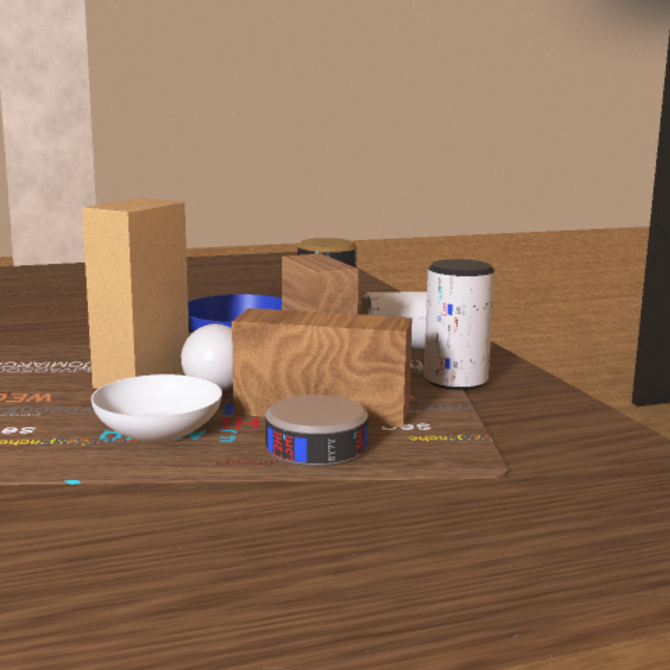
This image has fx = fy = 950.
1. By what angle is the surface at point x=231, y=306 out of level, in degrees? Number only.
76
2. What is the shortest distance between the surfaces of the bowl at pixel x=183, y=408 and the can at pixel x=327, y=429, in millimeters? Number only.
45
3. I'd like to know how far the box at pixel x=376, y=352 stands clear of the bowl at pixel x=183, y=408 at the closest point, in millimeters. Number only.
19
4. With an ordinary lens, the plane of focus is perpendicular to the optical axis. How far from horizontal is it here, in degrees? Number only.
74
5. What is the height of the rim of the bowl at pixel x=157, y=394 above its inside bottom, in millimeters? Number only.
29
